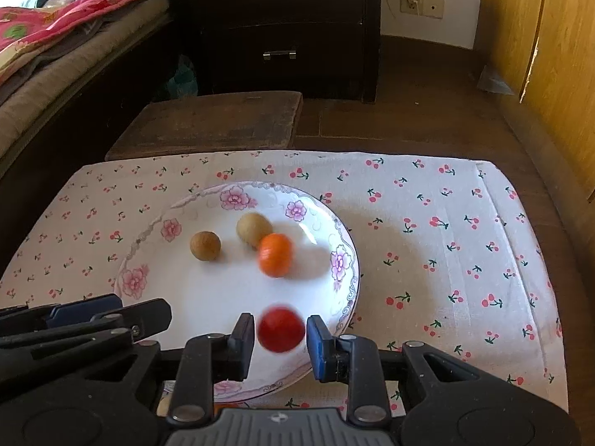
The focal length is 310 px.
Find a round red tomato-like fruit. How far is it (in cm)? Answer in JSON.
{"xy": [280, 329], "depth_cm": 13.3}
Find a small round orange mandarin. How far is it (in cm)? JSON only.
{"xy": [275, 255], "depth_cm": 22.5}
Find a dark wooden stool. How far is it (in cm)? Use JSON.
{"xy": [213, 121], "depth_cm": 40.4}
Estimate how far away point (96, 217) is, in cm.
32.2
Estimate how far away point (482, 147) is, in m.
0.706
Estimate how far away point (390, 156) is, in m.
0.310
